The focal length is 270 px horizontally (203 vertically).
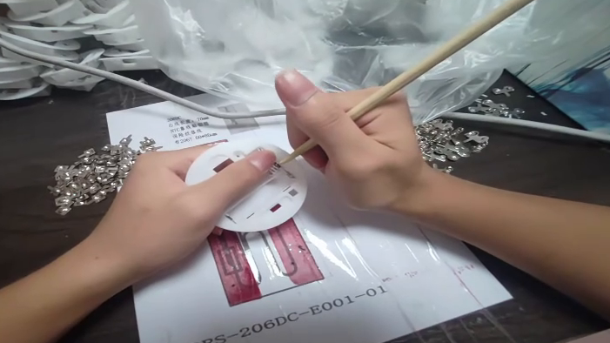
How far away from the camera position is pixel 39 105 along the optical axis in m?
0.251

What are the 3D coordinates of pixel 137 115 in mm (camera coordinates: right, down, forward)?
(-158, -71, 246)

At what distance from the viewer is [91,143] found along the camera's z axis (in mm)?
228

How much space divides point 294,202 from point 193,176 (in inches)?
2.37

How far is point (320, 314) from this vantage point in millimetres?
151

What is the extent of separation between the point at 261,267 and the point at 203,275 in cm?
3.7

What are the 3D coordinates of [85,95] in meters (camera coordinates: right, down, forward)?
(-0.227, -0.106, 0.265)

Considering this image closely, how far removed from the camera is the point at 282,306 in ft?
0.496

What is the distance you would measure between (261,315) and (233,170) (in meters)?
0.112

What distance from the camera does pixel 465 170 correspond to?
0.234 m

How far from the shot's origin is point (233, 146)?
0.501ft

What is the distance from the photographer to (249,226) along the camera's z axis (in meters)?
0.149

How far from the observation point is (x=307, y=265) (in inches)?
6.63

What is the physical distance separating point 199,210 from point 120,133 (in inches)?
6.95

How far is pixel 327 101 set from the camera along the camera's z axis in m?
0.113

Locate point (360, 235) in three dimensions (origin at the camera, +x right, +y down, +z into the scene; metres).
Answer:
(0.036, 0.057, 0.184)

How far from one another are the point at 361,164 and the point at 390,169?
0.62 inches
